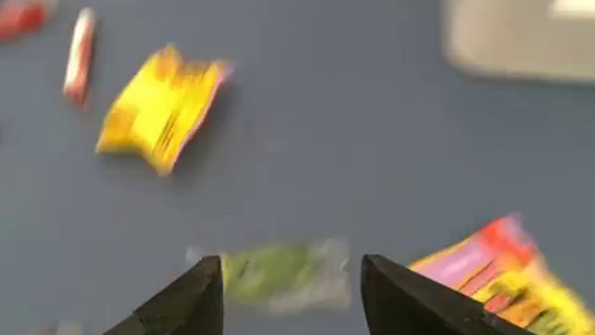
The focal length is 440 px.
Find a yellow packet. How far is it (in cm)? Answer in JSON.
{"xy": [155, 116], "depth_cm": 24.3}
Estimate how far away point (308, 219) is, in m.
0.24
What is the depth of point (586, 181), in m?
0.24
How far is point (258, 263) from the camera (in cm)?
22.0
